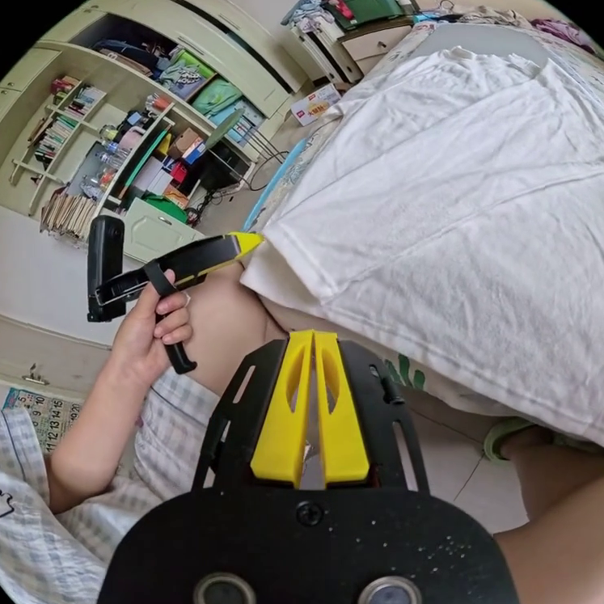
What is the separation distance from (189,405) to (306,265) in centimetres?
23.3

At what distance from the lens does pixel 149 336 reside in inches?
8.17

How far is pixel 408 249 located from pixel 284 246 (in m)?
0.152

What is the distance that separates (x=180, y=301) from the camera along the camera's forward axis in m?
0.222

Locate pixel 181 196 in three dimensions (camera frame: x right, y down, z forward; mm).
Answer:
(-1166, -1053, 1962)

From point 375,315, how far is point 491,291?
0.114 m

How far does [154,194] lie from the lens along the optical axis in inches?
68.32

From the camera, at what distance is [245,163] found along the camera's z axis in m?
1.930

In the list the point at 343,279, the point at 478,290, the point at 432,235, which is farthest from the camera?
the point at 343,279

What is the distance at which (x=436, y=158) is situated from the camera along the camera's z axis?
22.2 centimetres

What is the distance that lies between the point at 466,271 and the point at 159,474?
416mm

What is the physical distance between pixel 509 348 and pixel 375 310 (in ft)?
0.435

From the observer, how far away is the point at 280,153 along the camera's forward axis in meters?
1.773

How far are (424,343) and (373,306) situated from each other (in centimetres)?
6.3

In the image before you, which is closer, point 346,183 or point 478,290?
point 478,290

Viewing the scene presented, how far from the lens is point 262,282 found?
327 mm

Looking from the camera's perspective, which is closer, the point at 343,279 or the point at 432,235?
the point at 432,235

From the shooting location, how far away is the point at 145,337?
0.665 feet

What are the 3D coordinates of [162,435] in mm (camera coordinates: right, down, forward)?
(-192, 170, 237)

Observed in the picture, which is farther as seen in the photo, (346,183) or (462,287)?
(346,183)

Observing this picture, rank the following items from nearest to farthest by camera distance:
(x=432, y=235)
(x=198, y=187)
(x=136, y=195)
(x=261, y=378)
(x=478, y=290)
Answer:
(x=261, y=378)
(x=478, y=290)
(x=432, y=235)
(x=136, y=195)
(x=198, y=187)

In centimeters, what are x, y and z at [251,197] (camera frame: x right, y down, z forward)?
(-40.6, -85.0, 175.0)

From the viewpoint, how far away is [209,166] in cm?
186.6
